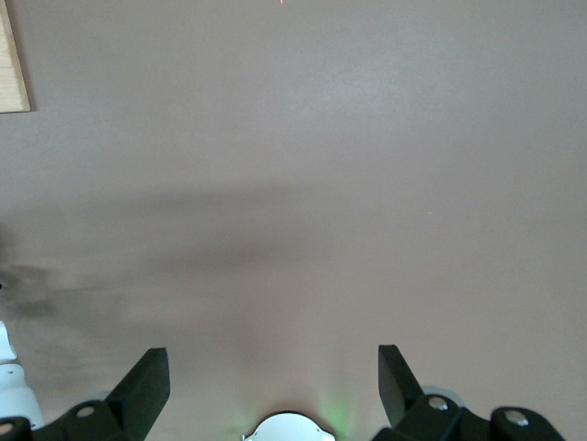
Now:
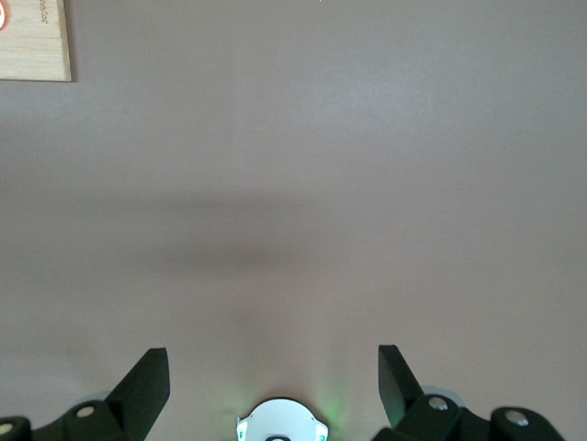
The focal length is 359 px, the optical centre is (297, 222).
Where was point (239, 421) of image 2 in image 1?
[244, 439]
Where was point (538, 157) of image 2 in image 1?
[522, 143]
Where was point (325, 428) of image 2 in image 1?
[332, 438]
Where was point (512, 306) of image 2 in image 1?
[510, 297]
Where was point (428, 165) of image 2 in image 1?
[411, 163]
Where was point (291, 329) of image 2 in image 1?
[287, 342]
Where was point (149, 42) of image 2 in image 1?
[108, 62]
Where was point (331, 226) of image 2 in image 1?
[317, 234]
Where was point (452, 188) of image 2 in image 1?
[437, 183]
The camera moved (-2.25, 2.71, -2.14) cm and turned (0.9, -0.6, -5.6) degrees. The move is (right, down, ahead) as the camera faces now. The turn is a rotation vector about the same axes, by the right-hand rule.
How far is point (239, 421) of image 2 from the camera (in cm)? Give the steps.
Same point in image 1: (244, 439)
Lens distortion: small
With the camera's turn undone = (244, 439) rotated by (-0.9, 0.6, 5.6) degrees = (226, 440)
Disparity in y = 440 - 421 = 19 px
Pixels from centre = 440 - 222 = 218 px
Depth = (focal length * move down - pixels from centre * move ahead) / disparity = (359 * 2.71 - 218 * (-2.14)) / 19 = (972.89 - (-466.52)) / 19 = 1439.41 / 19 = 75.8 cm
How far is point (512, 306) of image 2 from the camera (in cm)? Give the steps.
Same point in image 1: (510, 297)
Lens distortion: small
With the camera's turn undone = (510, 297) rotated by (-0.9, 0.6, 5.6) degrees = (507, 324)
Disparity in y = 324 - 306 = 18 px
Pixels from centre = 324 - 222 = 102 px
Depth = (focal length * move down - pixels from centre * move ahead) / disparity = (359 * 2.71 - 102 * (-2.14)) / 18 = (972.89 - (-218.28)) / 18 = 1191.17 / 18 = 66.2 cm
